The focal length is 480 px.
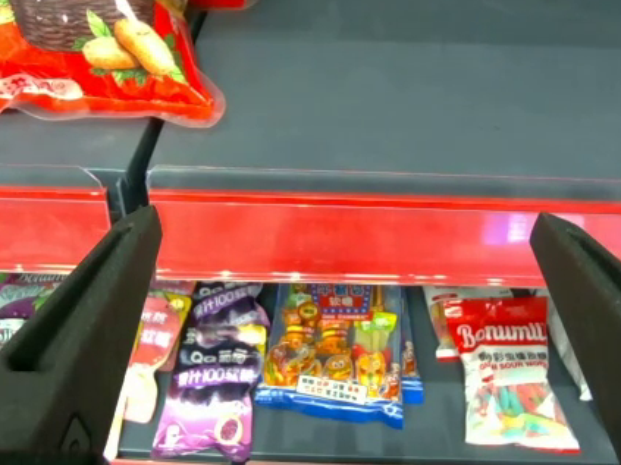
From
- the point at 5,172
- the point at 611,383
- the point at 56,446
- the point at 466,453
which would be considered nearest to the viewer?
the point at 56,446

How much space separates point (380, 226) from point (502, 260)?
55mm

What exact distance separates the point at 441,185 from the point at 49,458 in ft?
0.56

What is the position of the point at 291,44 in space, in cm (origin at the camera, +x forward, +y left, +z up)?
(28.0, 1.1, 10.7)

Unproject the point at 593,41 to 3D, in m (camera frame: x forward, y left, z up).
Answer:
(0.286, -0.166, 0.111)

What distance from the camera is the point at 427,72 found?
0.856ft

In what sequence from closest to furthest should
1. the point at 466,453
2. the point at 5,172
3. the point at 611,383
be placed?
the point at 611,383 < the point at 5,172 < the point at 466,453

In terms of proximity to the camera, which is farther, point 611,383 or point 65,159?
point 65,159

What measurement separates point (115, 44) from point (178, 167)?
0.07 m

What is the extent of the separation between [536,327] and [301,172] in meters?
0.46

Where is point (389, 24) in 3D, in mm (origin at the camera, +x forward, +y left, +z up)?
(298, -48, 126)

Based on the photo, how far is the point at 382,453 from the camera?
48.8 centimetres

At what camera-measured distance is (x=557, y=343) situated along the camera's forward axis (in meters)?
0.56

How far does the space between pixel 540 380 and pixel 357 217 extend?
0.43 meters

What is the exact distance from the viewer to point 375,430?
499 millimetres

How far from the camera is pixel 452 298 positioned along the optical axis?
1.911ft

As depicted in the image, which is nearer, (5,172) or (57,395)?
(57,395)

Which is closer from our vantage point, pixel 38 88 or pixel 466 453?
pixel 38 88

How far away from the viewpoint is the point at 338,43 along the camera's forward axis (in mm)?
282

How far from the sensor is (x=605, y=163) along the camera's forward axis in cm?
20.9

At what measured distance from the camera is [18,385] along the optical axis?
0.07 m

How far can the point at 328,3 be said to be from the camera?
12.42 inches

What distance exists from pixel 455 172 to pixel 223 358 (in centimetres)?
41.3
